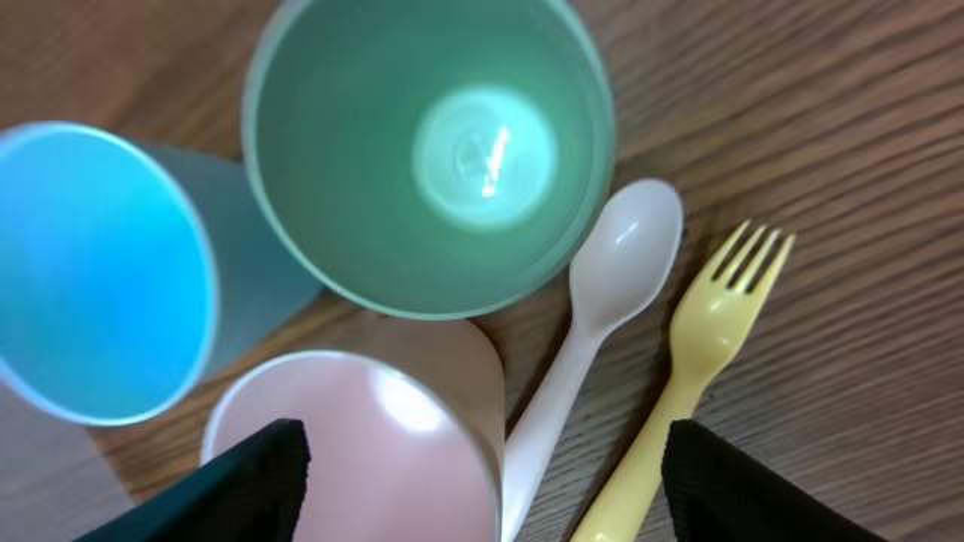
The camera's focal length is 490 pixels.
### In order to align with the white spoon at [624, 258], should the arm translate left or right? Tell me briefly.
Easy: right.

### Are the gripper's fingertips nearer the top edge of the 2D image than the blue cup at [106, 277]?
No.

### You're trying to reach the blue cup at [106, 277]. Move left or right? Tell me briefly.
Left, no doubt.

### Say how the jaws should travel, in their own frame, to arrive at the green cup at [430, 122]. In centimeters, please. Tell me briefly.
It's 1.8 cm to the left, 4.6 cm up and 10.8 cm forward.

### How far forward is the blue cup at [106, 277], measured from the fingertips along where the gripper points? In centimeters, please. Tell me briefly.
Approx. 6.6 cm.

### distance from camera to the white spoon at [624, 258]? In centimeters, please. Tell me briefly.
Around 17.3 cm.

